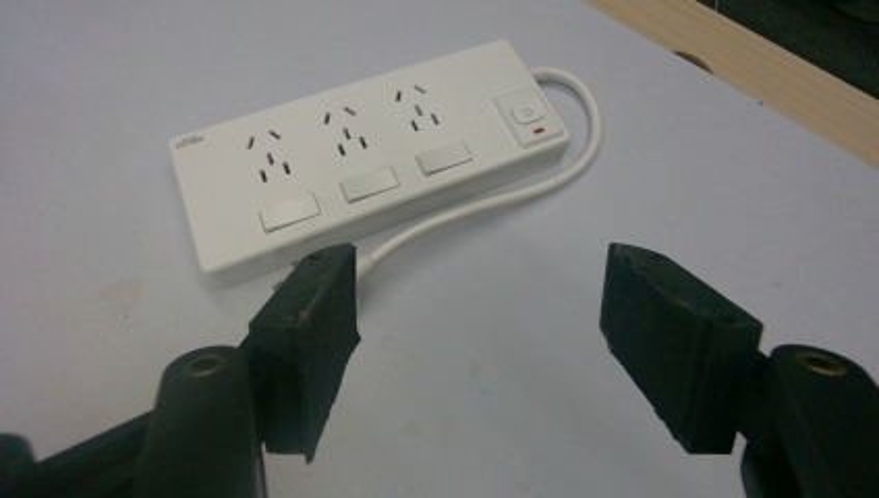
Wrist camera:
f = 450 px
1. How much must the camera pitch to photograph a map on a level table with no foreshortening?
22°
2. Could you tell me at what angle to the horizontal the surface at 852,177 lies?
0°
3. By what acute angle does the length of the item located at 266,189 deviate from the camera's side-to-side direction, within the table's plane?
24°
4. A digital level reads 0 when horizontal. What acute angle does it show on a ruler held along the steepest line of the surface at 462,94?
1°
